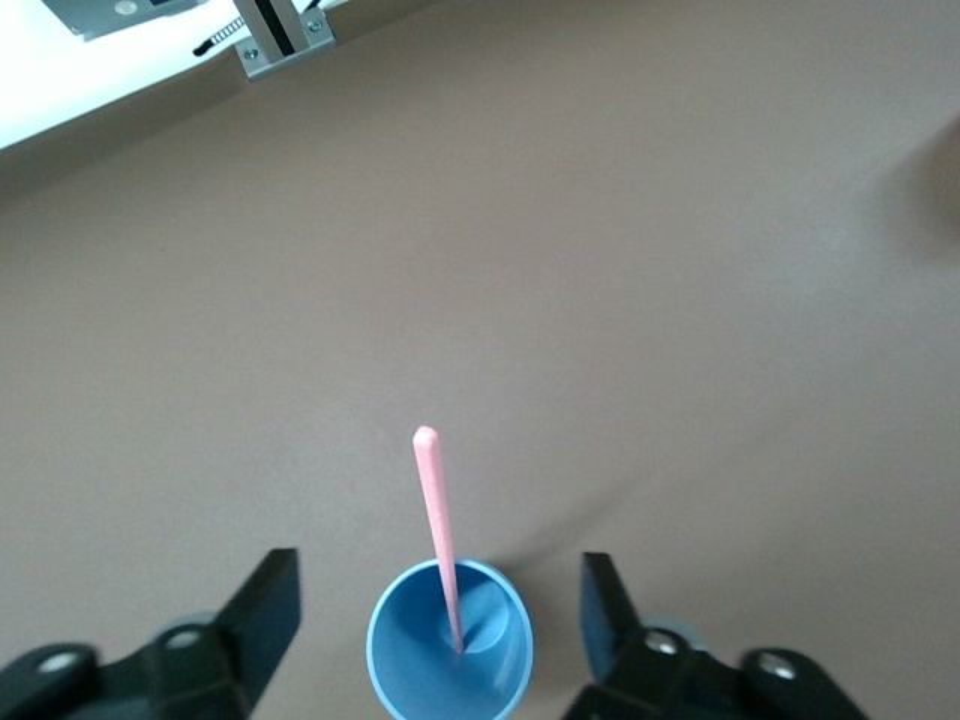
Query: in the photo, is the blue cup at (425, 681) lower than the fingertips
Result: Yes.
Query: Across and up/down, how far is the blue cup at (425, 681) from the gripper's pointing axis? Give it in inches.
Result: Move 0.8 in left and 5.1 in down.
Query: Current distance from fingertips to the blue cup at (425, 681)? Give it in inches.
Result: Looks like 7.5 in.
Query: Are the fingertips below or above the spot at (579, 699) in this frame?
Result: In the frame, the fingertips are above the spot at (579, 699).
